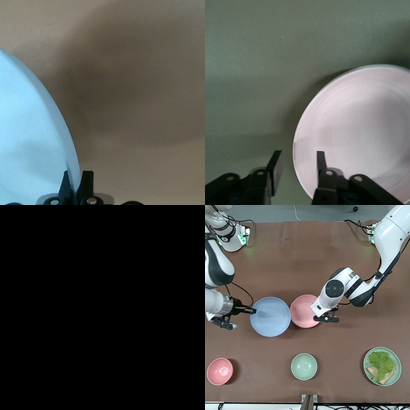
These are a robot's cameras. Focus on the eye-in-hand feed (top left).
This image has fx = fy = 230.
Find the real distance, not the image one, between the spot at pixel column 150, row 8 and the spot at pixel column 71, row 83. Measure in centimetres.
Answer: Close to 14.0 centimetres.
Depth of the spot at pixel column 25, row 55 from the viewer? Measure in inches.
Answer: Estimated at 12.8 inches.
